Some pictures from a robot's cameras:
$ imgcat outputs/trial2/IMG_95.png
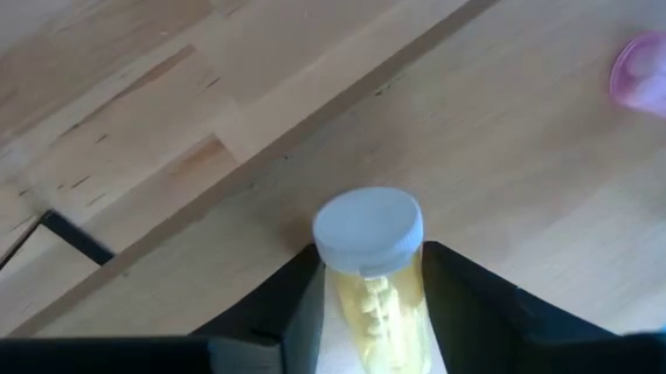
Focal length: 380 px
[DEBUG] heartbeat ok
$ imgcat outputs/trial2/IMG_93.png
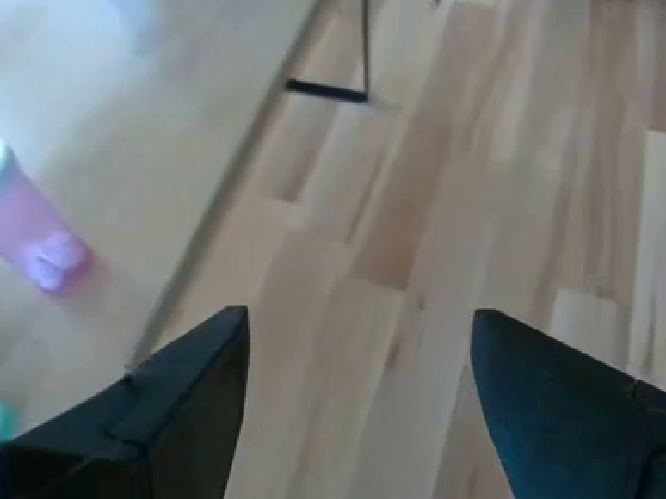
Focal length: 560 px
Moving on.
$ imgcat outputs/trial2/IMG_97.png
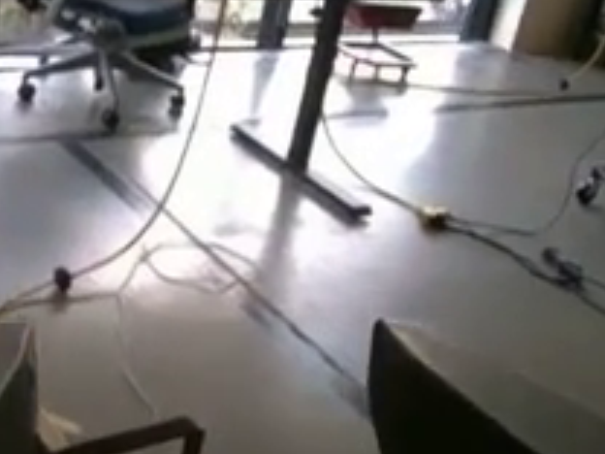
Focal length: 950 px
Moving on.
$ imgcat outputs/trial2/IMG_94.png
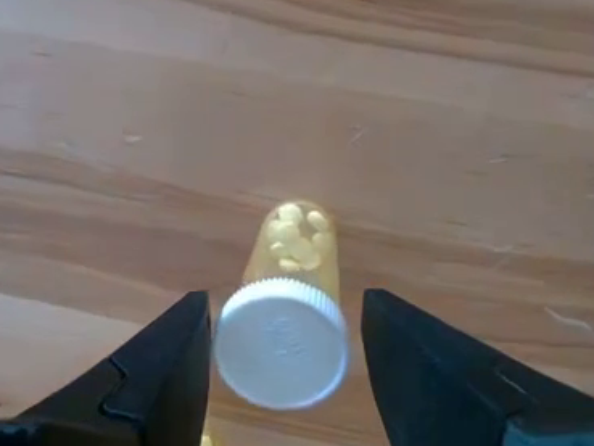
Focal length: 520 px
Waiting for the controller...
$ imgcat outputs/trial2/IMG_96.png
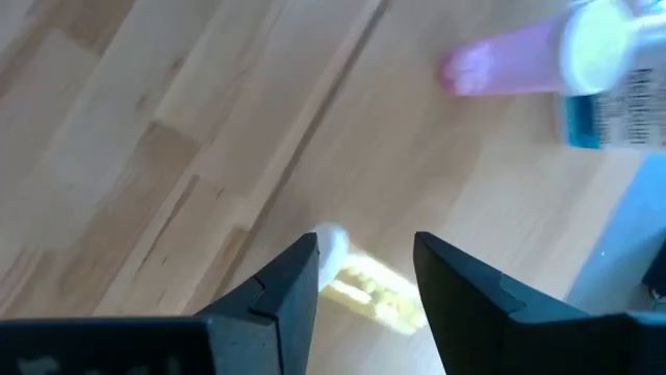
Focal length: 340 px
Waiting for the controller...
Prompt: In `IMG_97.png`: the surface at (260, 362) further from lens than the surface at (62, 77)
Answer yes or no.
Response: no

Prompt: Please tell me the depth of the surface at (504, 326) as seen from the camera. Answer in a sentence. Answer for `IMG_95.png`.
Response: The range from the camera to the surface at (504, 326) is 2.4 inches.

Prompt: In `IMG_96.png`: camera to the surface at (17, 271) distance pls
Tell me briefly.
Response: The surface at (17, 271) sits 9.2 inches from the camera.

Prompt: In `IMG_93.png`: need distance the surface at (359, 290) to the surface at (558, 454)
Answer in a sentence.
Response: The surface at (359, 290) and the surface at (558, 454) sit about 11.1 inches from each other.

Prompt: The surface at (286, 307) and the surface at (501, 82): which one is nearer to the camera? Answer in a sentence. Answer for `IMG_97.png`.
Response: Of the surface at (286, 307) and the surface at (501, 82), the camera is closer to the surface at (286, 307).

